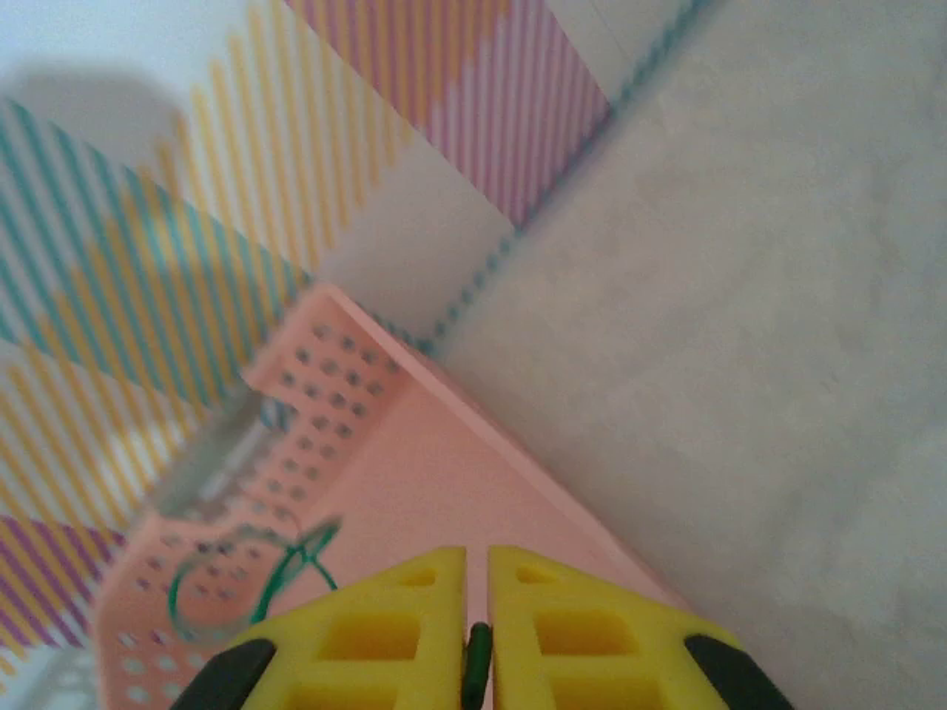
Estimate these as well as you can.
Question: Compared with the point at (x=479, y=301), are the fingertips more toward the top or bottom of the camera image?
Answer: Bottom

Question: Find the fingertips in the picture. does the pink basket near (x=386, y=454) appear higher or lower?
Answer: Higher

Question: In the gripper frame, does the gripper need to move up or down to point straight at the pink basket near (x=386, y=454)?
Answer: Down

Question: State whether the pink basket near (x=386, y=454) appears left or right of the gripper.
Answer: Left

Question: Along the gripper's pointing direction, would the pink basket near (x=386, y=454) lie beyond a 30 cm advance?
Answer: Nope

